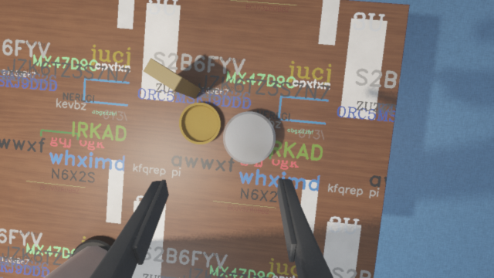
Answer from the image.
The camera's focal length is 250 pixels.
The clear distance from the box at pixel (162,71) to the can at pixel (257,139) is 7cm.
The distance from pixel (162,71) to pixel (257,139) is 17cm.
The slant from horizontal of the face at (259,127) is 0°.
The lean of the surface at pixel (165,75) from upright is 90°.
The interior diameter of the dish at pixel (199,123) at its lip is 6cm.
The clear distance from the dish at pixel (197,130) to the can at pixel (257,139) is 1cm.
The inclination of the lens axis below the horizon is 86°.
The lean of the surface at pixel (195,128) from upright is 90°.
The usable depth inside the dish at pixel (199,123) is 1cm.
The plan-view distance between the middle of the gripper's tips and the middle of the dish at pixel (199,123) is 9cm.
